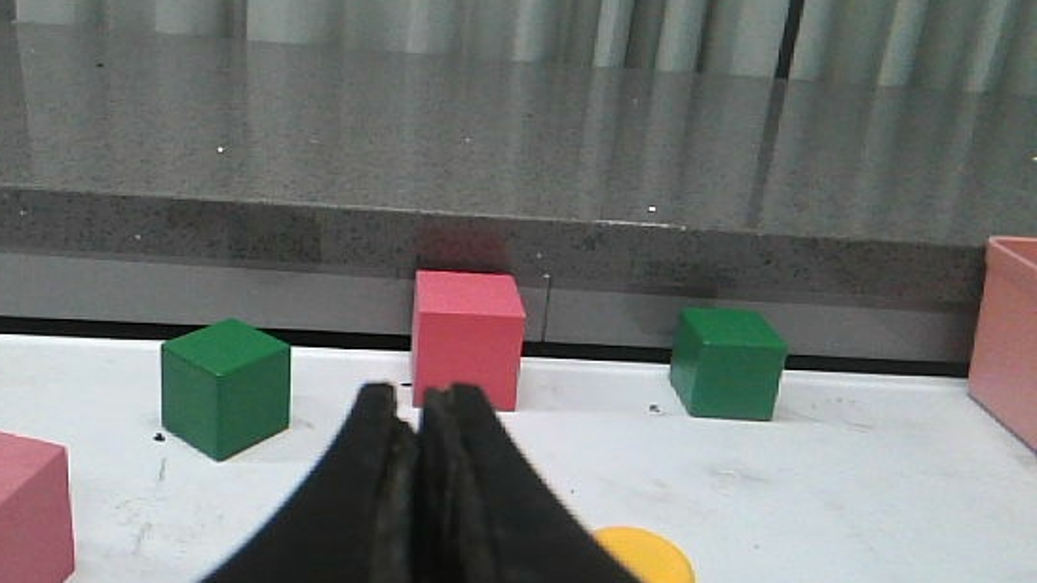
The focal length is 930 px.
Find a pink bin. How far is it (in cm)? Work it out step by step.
Pixel: (1005, 342)
Endpoints: (1002, 238), (1002, 422)
Apparent span = 422 - 238 = 184 px
Real span ~ 10.9 cm
Depth = focal length * real span / apparent span = 930 * 10.9 / 184 = 55.1 cm
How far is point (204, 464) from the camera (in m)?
0.461
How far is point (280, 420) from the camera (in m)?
0.490
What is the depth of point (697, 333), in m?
0.538
